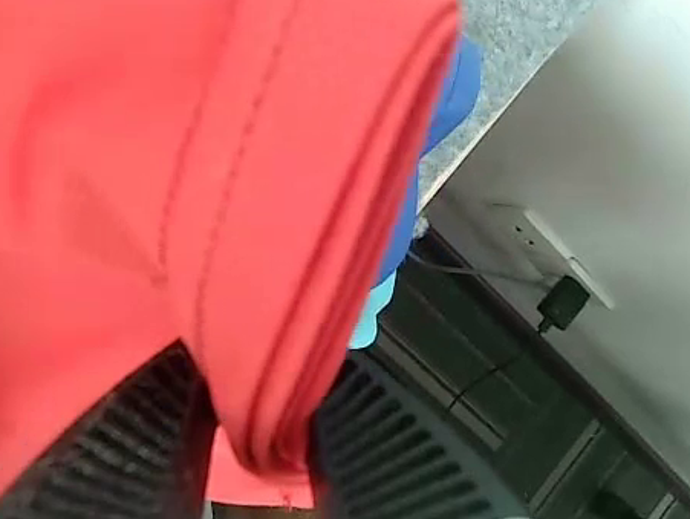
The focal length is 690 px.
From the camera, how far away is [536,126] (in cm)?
57.3

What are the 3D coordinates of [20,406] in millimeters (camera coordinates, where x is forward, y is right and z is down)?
(162, -76, 35)

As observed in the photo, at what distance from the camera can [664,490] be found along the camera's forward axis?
1.422 meters

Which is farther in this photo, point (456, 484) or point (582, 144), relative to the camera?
point (582, 144)

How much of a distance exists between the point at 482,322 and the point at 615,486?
0.458m

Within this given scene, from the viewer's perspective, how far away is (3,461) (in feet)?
0.545

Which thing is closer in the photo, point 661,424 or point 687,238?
point 687,238

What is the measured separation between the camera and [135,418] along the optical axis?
9.6cm

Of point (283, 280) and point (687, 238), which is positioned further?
point (687, 238)

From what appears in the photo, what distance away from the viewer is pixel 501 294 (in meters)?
1.148

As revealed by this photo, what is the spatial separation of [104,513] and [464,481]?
0.044m

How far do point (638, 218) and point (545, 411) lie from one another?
2.615 ft

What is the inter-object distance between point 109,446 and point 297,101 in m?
0.051

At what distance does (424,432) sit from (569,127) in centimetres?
49.0

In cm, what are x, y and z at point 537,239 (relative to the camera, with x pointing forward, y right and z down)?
(79.8, 21.7, -2.3)

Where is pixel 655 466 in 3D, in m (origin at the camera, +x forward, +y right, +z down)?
(1.372, 0.590, 0.393)

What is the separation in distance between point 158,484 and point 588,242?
68.1 cm

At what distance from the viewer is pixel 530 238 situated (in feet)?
2.649

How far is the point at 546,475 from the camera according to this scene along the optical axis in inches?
53.04

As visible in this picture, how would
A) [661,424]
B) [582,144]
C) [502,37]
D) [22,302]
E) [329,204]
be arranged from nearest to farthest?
[329,204], [22,302], [502,37], [582,144], [661,424]

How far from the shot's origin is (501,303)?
1222mm

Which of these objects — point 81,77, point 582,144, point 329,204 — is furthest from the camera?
point 582,144

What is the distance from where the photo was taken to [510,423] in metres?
1.303
